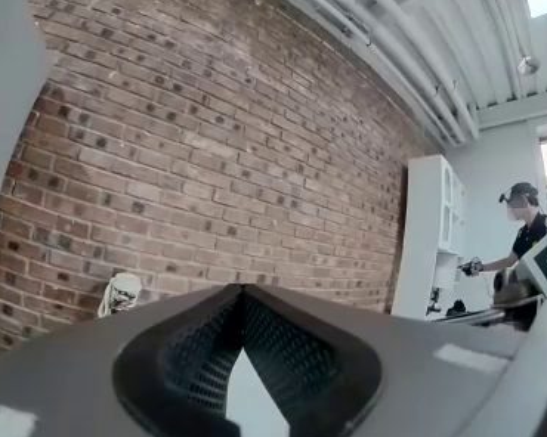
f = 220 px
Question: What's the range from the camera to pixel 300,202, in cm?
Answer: 102.4 centimetres

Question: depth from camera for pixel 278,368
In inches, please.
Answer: 3.6 inches

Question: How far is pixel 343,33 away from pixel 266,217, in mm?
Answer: 1363 millimetres

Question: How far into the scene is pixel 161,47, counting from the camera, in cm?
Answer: 61.2 centimetres

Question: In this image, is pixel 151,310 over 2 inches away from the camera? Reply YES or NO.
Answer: YES

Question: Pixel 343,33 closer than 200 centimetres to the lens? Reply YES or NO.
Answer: YES

